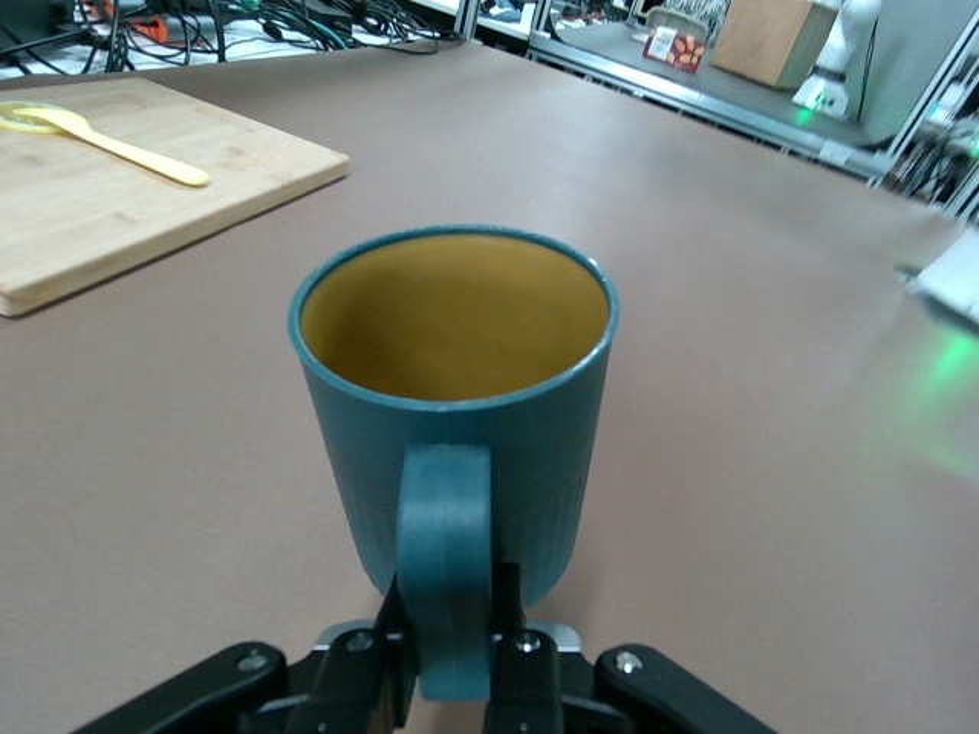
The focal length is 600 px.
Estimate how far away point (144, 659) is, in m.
0.19
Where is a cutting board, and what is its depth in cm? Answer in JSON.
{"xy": [86, 214], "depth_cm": 36.7}
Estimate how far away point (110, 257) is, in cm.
34.3
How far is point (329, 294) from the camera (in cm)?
14.9
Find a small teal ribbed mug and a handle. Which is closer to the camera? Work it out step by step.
Small teal ribbed mug: pixel (453, 343), depth ≈ 18.0 cm
Handle: pixel (444, 503), depth ≈ 11.0 cm
Depths: 11.0 < 18.0
Closer: handle
